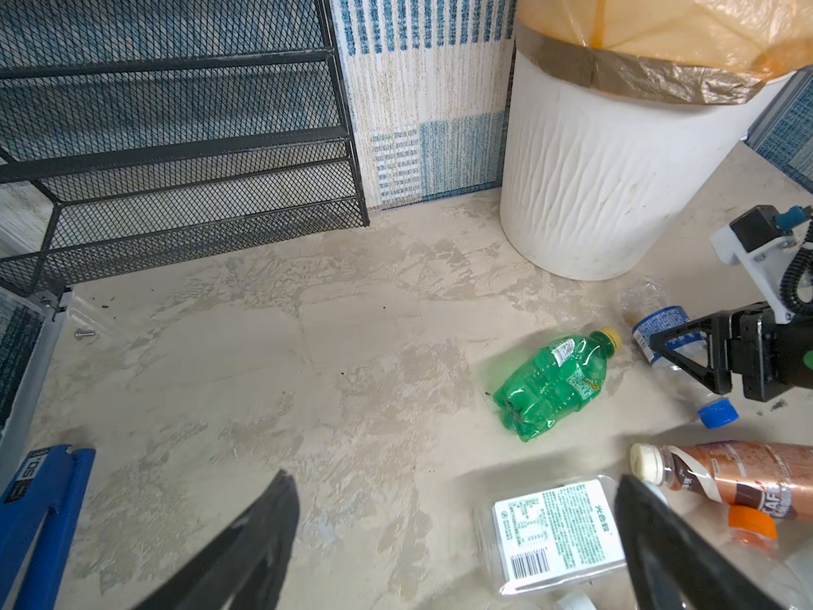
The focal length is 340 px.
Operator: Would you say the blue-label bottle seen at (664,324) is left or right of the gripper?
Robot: right
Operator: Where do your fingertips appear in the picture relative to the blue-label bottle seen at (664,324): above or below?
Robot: below
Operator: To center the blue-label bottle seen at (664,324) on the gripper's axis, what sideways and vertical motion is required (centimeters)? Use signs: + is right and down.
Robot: 22.5, 10.0
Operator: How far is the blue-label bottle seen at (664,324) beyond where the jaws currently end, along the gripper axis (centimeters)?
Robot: 24.6
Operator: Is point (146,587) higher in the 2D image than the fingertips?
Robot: no
